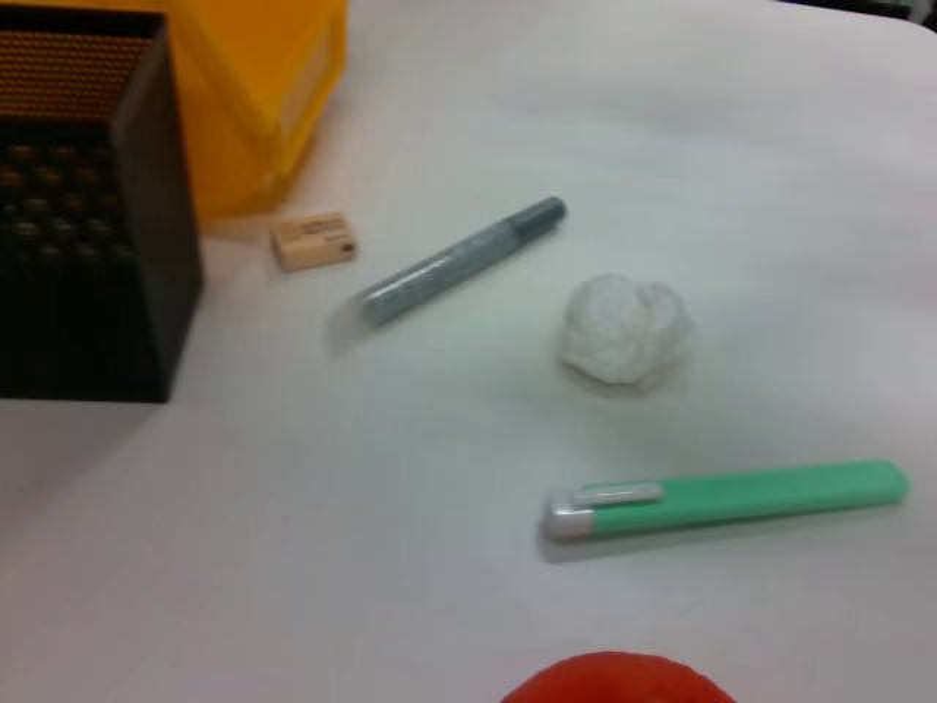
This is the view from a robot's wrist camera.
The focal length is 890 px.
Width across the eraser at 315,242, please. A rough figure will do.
about 2 centimeters
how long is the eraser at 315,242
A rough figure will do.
about 3 centimeters
